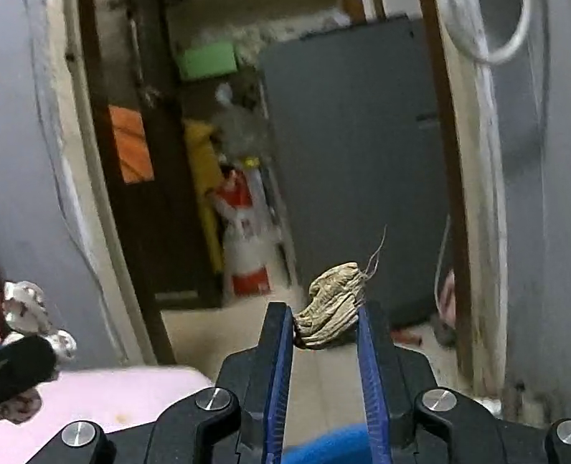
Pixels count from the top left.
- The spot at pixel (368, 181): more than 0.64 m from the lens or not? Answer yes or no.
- Yes
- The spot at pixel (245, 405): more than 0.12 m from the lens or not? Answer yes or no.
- No
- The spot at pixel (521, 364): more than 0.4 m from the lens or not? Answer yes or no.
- Yes
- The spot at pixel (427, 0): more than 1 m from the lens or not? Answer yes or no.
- No
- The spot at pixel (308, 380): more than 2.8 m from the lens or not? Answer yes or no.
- No
